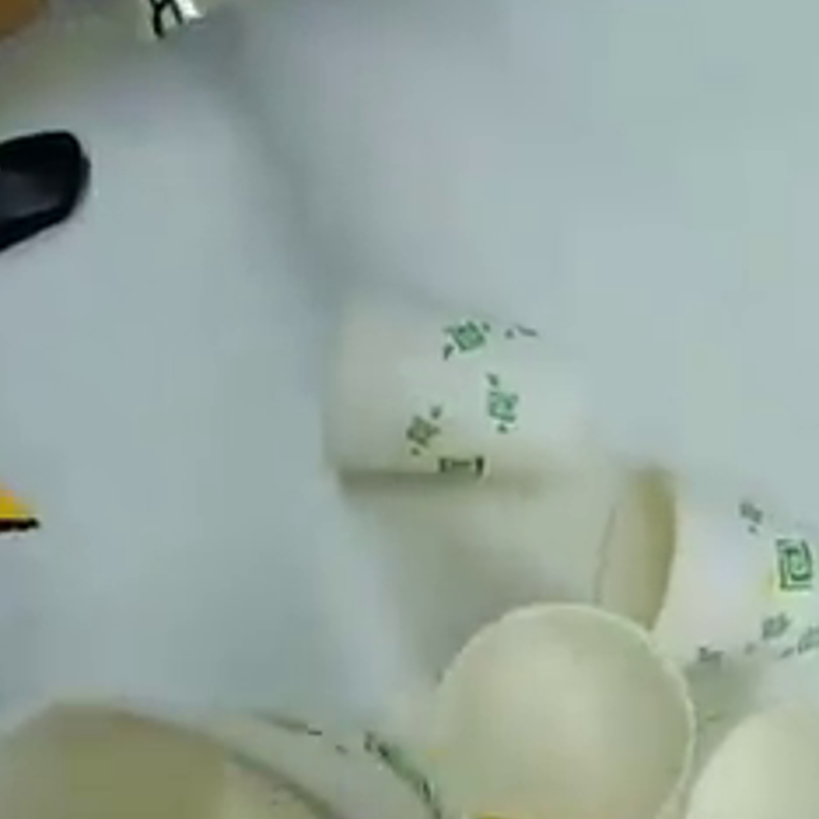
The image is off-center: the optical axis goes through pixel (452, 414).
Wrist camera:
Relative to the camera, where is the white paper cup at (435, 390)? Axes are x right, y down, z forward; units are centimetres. (-0.5, -2.2, 23.6)
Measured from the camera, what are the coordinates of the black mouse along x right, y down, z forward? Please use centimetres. (-22.1, -13.9, 31.0)
